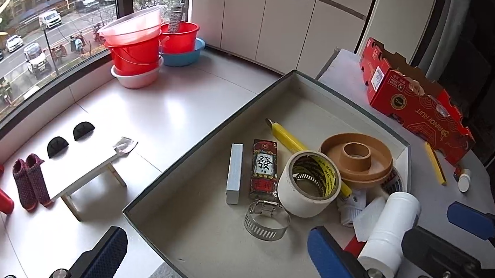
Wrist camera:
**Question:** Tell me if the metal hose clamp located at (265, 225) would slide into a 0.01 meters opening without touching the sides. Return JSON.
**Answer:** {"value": false}

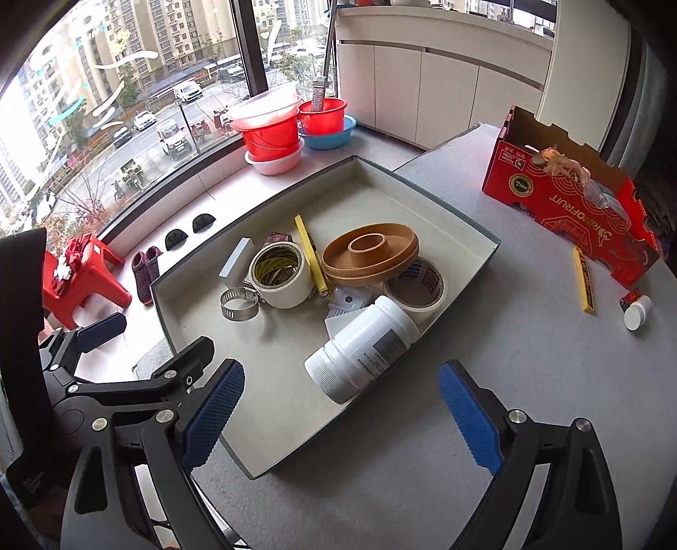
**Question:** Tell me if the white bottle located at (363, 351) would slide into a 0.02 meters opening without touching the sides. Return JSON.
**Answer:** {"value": false}

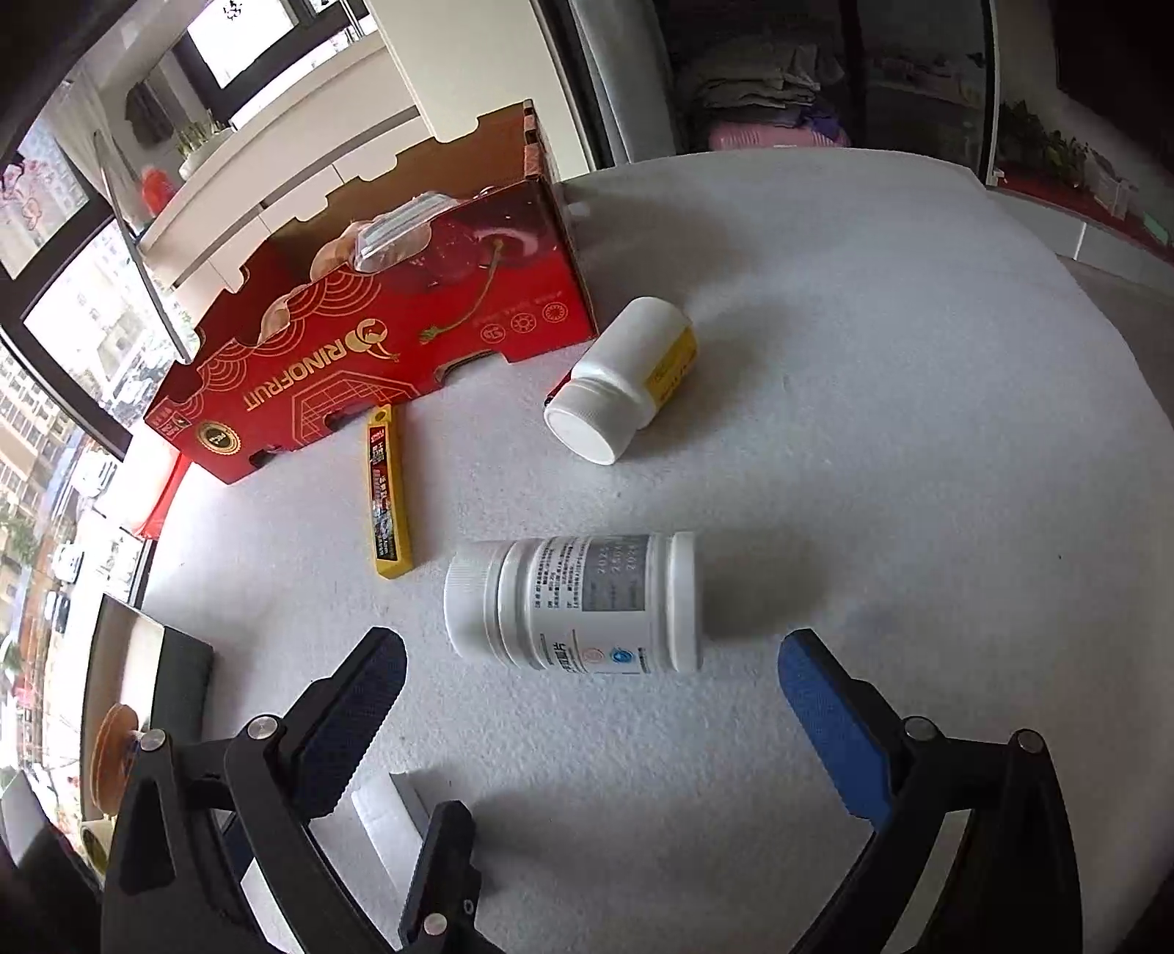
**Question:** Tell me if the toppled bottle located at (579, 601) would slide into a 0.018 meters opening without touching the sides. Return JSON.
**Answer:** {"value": false}

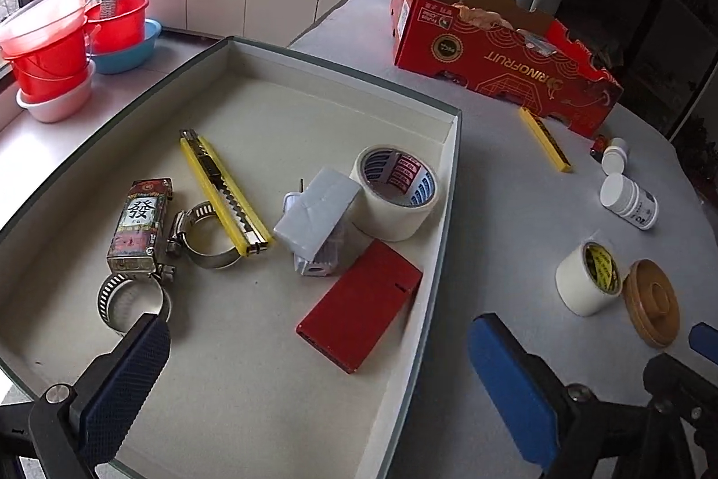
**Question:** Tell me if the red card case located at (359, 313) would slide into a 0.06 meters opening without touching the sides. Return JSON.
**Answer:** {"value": true}

